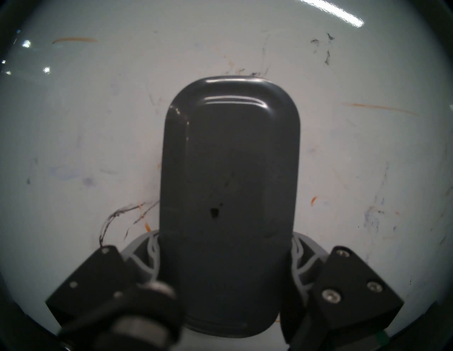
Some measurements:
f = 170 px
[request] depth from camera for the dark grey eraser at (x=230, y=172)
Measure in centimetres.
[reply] 8.4
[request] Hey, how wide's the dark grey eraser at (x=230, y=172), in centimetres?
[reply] 7.0
